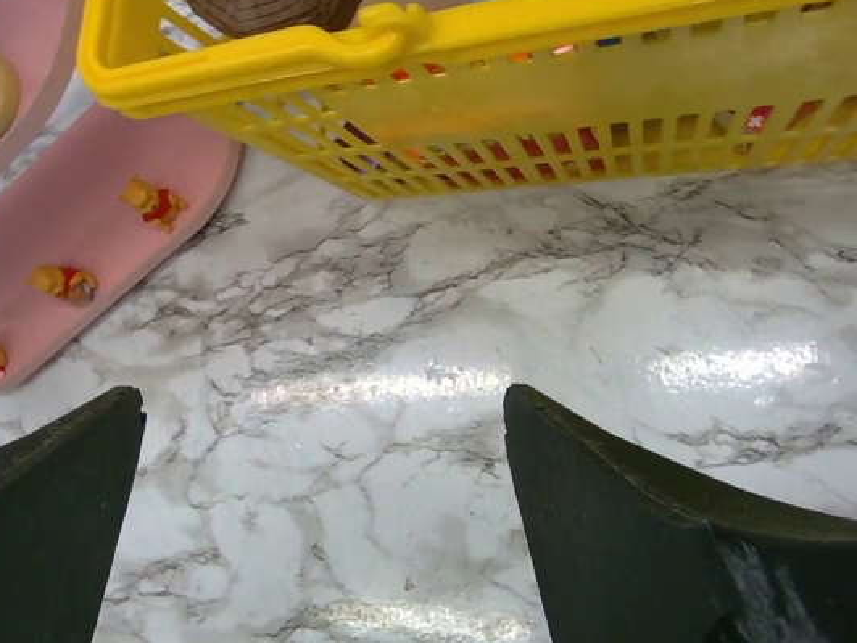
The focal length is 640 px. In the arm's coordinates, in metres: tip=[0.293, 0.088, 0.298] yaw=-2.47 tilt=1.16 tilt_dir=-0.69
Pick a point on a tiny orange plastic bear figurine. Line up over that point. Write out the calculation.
Tiny orange plastic bear figurine: pixel (160, 205)
Spot straight below the gripper: (531, 440)
Gap right in the image ≈ -0.261 m
Gap up in the image ≈ 0.189 m
Image right, in the arm's axes = (cos(yaw), sin(yaw)) = (cos(-2.47), sin(-2.47)) = (-0.783, -0.622)
Image up, in the arm's axes = (-sin(yaw), cos(yaw)) = (0.622, -0.783)
Move = gap right * image right + gap up * image up = -0.261 * (-0.783, -0.622) + 0.189 * (0.622, -0.783) = (0.322, 0.014) m
Goal = tip + move = (0.293, 0.088) + (0.322, 0.014) = (0.615, 0.102) m
Length of the move = sqrt(0.322^2 + 0.014^2) = 0.322 m
Already lined up (within 0.02 m)? 0.322 >= 0.02, so no
